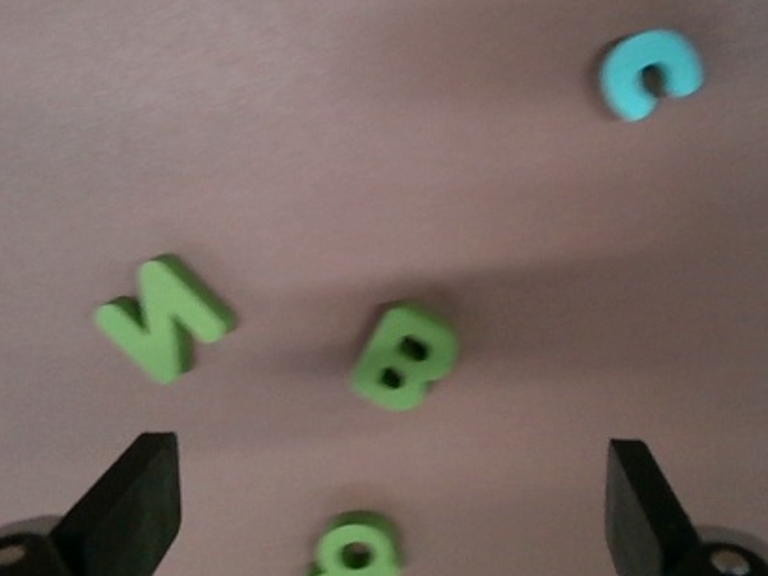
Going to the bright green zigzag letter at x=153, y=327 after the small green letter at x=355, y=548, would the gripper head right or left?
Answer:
Left
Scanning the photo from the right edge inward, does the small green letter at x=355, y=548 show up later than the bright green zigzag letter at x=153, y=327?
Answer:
No
